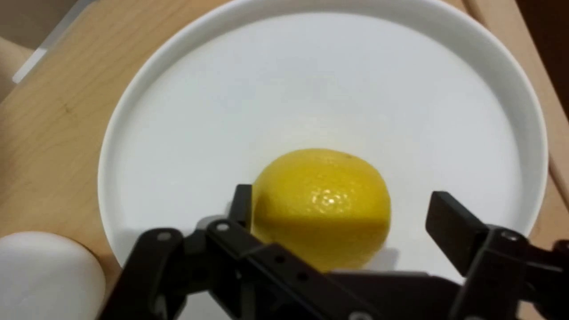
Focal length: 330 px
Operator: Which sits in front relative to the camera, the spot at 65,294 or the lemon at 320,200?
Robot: That's the lemon at 320,200.
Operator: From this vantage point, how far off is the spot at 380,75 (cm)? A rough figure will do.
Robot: Approximately 18 centimeters.
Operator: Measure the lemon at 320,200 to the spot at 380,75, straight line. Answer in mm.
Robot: Approximately 77 millimeters.
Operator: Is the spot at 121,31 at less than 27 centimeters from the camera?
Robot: yes
